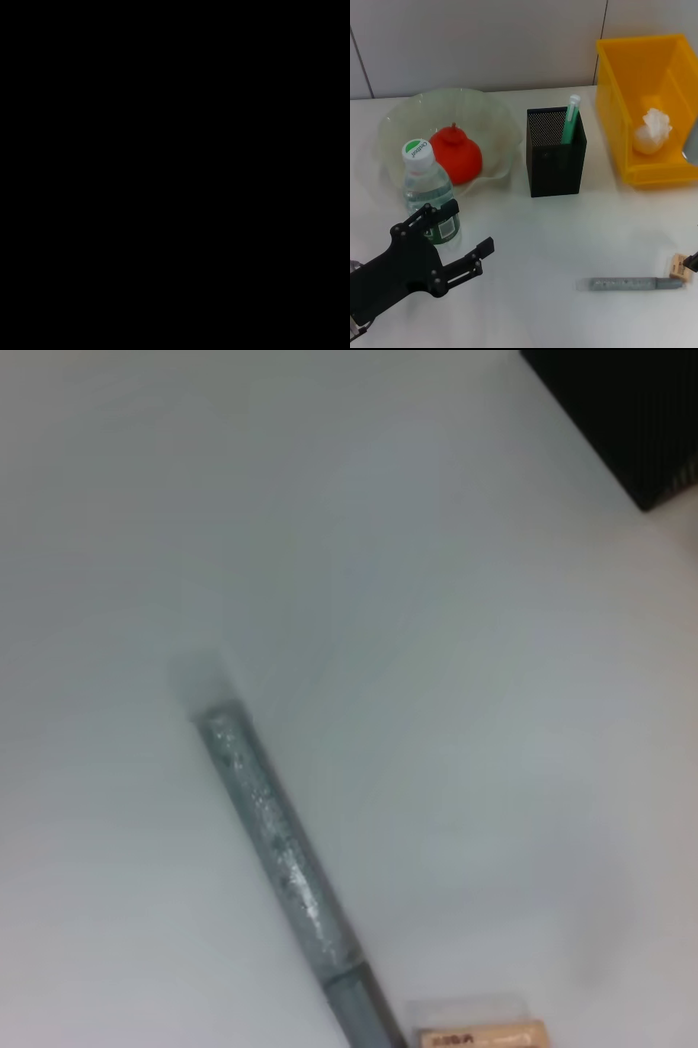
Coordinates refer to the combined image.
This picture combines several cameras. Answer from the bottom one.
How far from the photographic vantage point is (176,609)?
266 mm

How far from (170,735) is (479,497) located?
12.2 cm

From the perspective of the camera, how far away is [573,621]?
270 millimetres

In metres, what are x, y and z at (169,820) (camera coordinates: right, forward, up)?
(-0.050, 0.248, -0.034)

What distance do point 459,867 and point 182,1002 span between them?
0.272 ft

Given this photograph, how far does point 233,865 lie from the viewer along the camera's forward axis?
246 millimetres

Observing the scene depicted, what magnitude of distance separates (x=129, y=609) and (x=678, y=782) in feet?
0.556

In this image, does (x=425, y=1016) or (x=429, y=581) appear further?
(x=429, y=581)

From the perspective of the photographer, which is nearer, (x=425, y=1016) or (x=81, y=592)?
(x=425, y=1016)

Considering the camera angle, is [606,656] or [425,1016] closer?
[425,1016]

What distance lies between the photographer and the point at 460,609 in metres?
0.269

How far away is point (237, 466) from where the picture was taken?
0.919ft

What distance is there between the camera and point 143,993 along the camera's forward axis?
236 mm

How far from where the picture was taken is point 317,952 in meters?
0.238

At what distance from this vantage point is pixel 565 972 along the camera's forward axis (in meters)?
0.241

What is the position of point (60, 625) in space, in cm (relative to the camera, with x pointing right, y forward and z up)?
(-8.5, 26.3, 2.2)

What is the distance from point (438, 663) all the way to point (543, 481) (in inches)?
2.79

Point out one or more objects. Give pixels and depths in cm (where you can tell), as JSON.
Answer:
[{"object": "eraser", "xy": [477, 1034]}, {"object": "art knife", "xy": [289, 875], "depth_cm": 24.2}]
